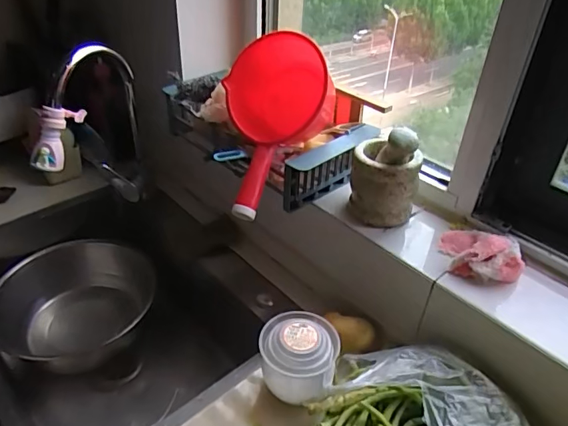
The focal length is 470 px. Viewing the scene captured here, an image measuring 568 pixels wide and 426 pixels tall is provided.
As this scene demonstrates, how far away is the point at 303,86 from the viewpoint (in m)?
0.811

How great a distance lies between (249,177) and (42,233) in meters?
0.546

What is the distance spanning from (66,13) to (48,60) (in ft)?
0.417

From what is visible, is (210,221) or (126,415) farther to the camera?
(210,221)

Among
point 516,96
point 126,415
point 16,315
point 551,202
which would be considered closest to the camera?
point 516,96

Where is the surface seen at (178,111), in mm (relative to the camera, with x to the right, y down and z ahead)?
(-202, -194, 902)

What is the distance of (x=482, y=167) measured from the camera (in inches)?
27.61

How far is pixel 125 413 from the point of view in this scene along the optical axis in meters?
0.874

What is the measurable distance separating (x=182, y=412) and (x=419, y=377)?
322 millimetres

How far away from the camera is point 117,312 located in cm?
104.4

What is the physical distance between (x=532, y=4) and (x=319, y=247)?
0.463 metres

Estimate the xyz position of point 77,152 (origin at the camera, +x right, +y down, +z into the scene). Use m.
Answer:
(-0.465, -0.137, 1.065)

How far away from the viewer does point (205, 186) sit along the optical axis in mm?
961

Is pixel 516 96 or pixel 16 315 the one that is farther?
pixel 16 315

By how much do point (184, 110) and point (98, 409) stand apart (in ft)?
1.901

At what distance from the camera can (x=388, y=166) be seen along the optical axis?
676 mm

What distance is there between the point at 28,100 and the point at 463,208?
0.994m

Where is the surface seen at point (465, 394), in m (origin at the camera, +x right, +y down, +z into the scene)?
(0.216, 0.216, 0.564)

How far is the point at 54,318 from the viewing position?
1018 millimetres

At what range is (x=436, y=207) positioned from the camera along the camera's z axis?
77.7 cm

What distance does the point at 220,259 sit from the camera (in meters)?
0.932

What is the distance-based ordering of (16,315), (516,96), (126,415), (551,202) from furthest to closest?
(16,315)
(126,415)
(551,202)
(516,96)

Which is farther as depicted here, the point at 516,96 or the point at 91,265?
the point at 91,265
